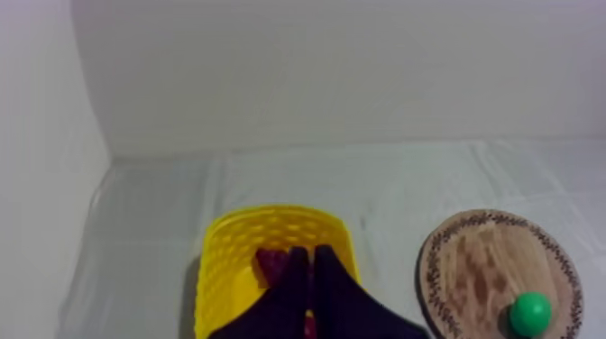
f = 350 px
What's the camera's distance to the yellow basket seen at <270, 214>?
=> 0.483 m
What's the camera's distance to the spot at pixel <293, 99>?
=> 0.677 m
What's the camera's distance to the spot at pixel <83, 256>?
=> 0.534 m
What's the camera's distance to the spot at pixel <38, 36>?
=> 0.419 m
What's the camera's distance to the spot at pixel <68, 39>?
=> 0.513 m
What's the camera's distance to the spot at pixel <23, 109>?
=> 0.398 m
